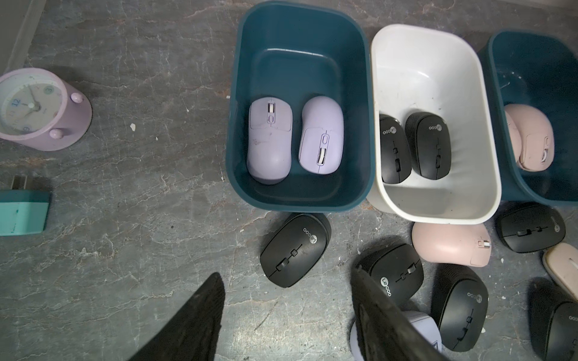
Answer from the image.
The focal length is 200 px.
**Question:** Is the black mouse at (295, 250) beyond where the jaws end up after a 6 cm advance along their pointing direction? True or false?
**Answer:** True

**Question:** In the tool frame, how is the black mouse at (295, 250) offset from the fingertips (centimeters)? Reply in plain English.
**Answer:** It's 0.8 cm to the right, 9.4 cm down and 11.0 cm forward.

